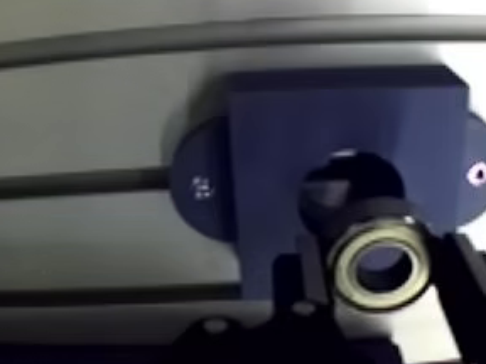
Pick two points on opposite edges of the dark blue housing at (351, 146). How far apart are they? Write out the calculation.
True span ≈ 10.4 cm
Opposite edges: (178, 211), (467, 104)
Span in the image = sqrt((467 - 178)^2 + (211 - 104)^2) = 308 px
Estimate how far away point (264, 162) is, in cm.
20.1
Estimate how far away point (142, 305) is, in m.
0.25
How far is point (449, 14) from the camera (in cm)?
20.5
